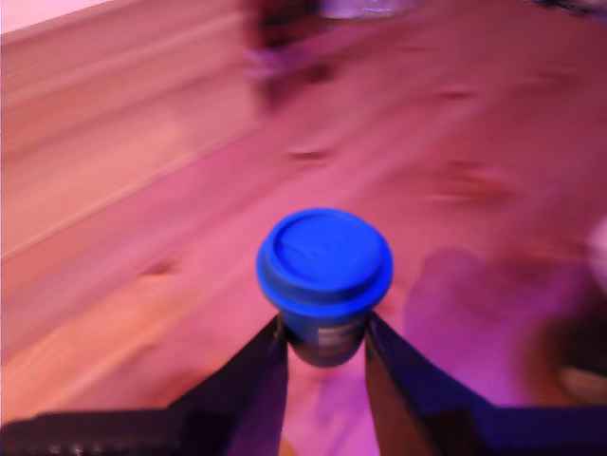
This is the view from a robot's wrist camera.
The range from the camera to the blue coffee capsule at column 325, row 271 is 106 mm.
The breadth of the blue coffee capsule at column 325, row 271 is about 32 mm.
